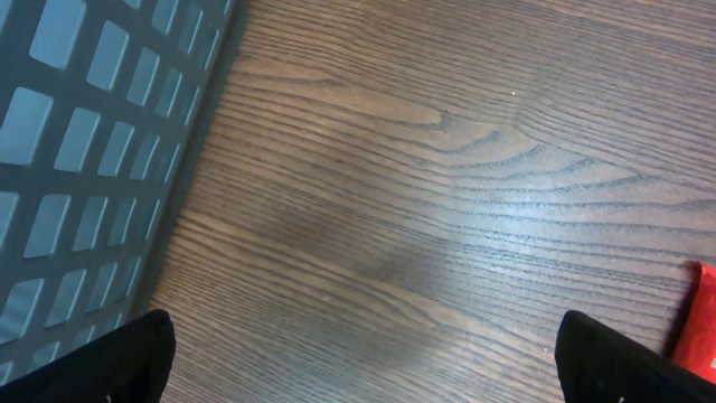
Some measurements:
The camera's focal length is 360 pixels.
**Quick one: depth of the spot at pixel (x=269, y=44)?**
263 millimeters

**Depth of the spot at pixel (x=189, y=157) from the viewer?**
247 millimeters

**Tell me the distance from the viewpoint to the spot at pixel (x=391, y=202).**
248 millimeters

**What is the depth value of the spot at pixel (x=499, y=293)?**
238 millimeters

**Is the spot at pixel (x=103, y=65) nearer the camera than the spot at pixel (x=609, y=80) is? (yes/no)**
yes

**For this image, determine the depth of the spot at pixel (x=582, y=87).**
239 millimeters

